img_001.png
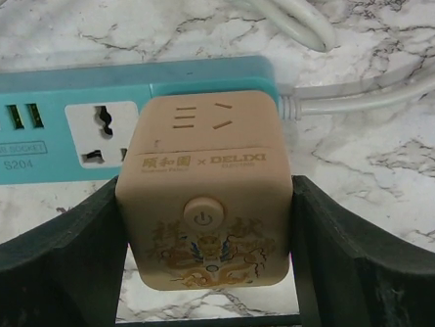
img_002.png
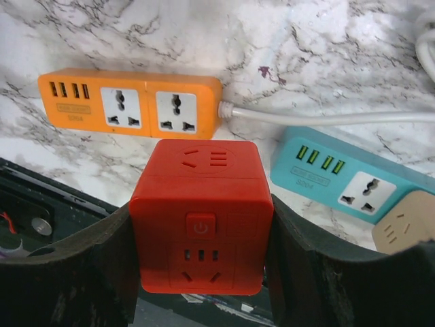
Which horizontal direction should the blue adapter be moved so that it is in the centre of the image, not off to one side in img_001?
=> right
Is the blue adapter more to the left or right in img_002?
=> right
